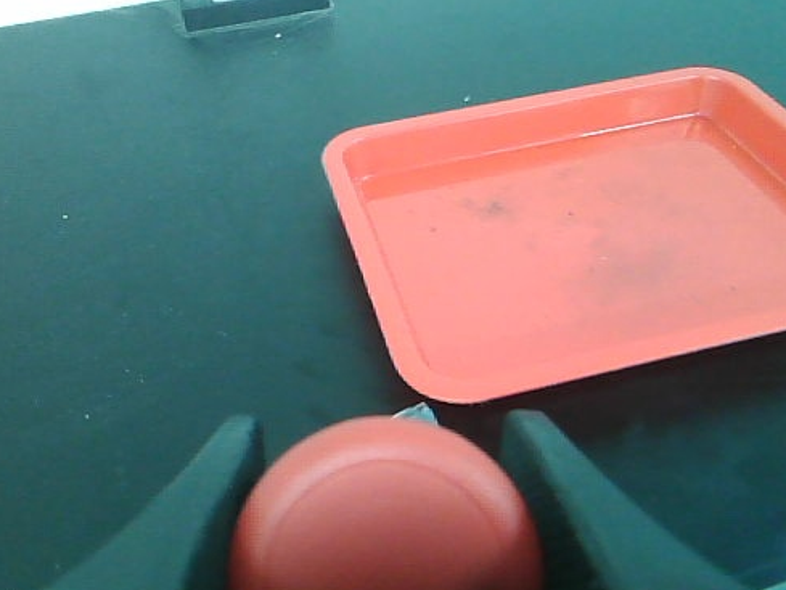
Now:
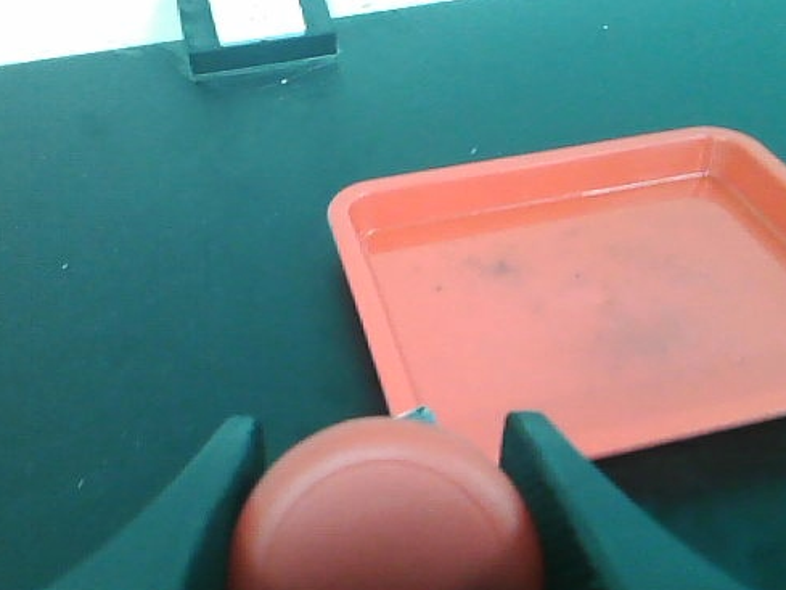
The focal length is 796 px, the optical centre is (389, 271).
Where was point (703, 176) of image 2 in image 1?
[694, 116]
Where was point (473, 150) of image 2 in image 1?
[467, 96]
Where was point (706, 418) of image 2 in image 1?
[695, 340]
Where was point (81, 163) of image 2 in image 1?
[78, 119]
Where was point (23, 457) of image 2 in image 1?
[31, 396]
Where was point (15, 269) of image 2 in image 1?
[16, 221]
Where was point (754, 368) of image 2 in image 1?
[744, 296]
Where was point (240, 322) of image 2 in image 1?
[239, 266]
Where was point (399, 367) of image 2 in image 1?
[395, 300]
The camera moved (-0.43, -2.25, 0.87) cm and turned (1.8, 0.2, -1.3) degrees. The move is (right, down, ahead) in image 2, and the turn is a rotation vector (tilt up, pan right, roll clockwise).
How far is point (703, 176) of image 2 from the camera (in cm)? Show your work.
Match in image 1: (694, 116)
Lens distortion: small
Without the rotation = (694, 116) rotated by (-1.8, -0.2, 1.3) degrees = (692, 149)
Parallax in y = 149 - 176 = -27 px
Pixels from centre = 149 - 271 = -122 px
Depth = (focal length * move down - pixels from centre * move ahead) / parallax = (796 * (-2.25) - (-122) * 0.87) / (-27) = (-1791 - (-106.14)) / (-27) = -1684.86 / (-27) = 62.4 cm
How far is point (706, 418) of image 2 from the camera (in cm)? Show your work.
Match in image 1: (695, 340)
Lens distortion: small
Without the rotation = (695, 340) rotated by (-1.8, -0.2, 1.3) degrees = (691, 372)
Parallax in y = 372 - 418 = -46 px
Pixels from centre = 372 - 271 = 101 px
Depth = (focal length * move down - pixels from centre * move ahead) / parallax = (796 * (-2.25) - 101 * 0.87) / (-46) = (-1791 - 87.87) / (-46) = -1878.87 / (-46) = 40.8 cm
